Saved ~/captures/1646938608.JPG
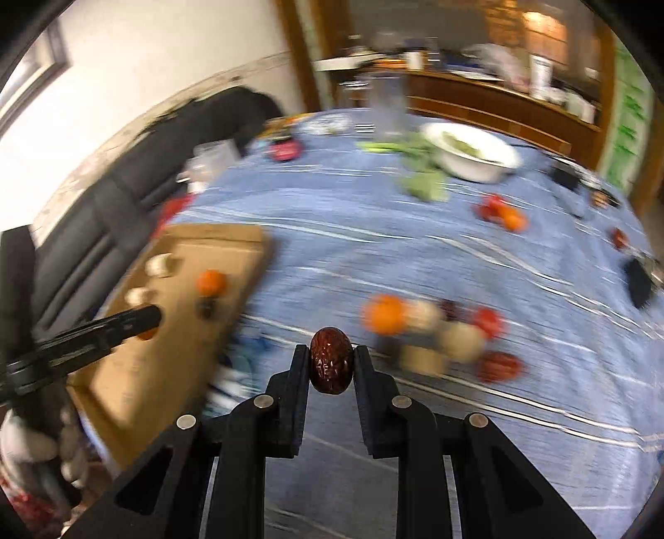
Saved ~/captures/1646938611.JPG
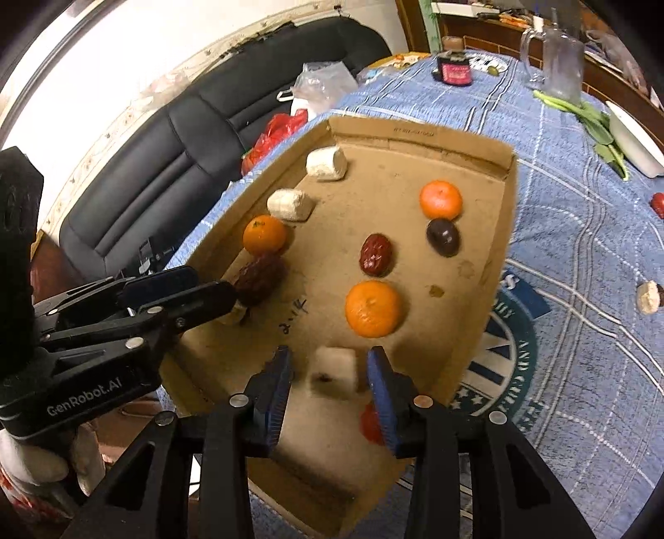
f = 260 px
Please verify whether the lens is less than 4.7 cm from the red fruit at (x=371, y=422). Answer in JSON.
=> {"answer": false}
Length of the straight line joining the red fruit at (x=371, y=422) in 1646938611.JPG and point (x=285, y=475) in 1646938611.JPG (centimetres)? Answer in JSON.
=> {"answer_cm": 7.0}
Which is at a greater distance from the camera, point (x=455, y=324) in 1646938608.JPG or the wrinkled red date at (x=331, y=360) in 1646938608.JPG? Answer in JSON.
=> {"answer": "point (x=455, y=324) in 1646938608.JPG"}
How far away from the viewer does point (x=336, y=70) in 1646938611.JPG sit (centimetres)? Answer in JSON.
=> {"answer_cm": 57.7}
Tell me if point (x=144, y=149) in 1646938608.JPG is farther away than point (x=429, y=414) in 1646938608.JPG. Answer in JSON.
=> {"answer": true}
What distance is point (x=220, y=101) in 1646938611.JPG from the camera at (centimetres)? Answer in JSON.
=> {"answer_cm": 73.5}
